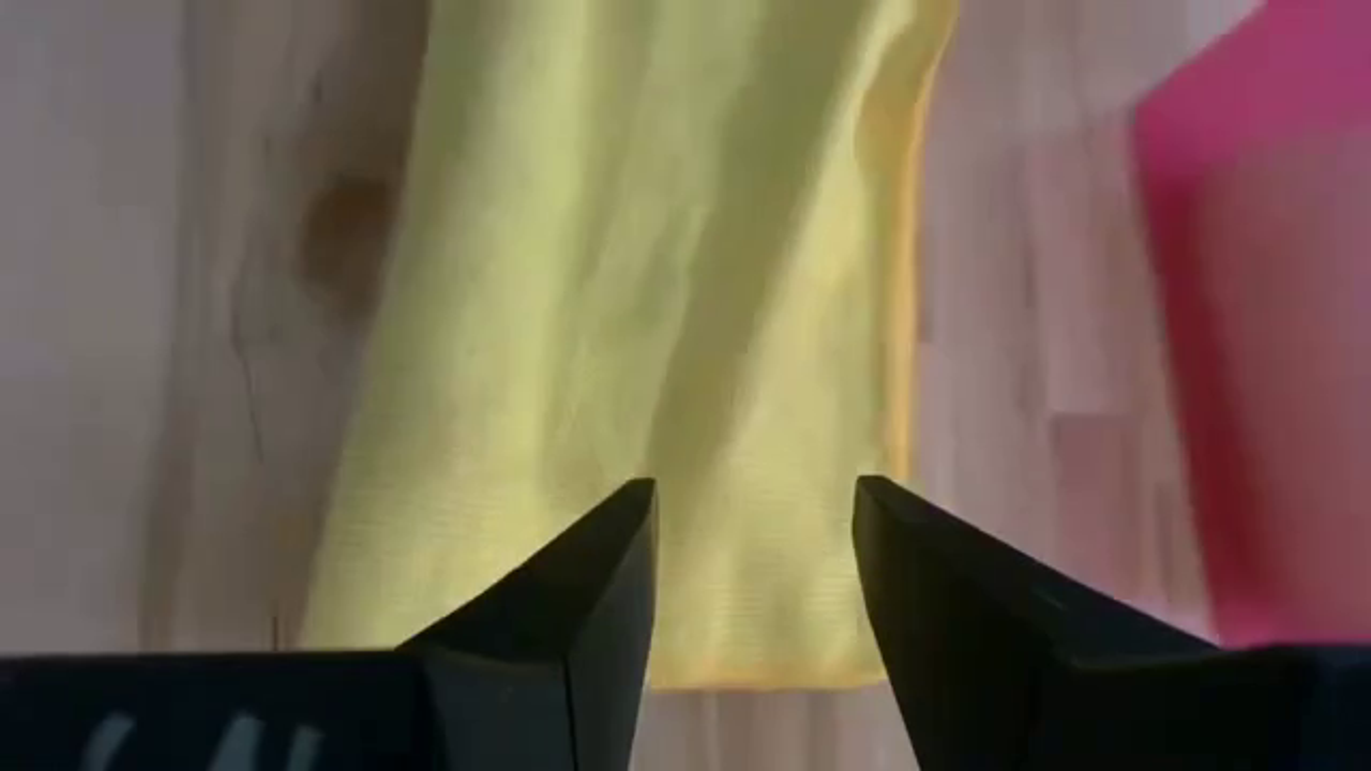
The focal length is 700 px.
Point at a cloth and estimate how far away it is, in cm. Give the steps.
Pixel: (645, 320)
Edge pixels: (385, 295), (910, 356)
Size in pixels = √((910 - 385)² + (356 - 295)²) = 529 px
Physical size ≈ 12.7 cm
Distance = focal length × physical size / size in pixels = 700 × 12.7 / 529 = 16.8 cm
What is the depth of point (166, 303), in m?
0.128
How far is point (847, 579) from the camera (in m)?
0.165
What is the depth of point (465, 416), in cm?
13.9
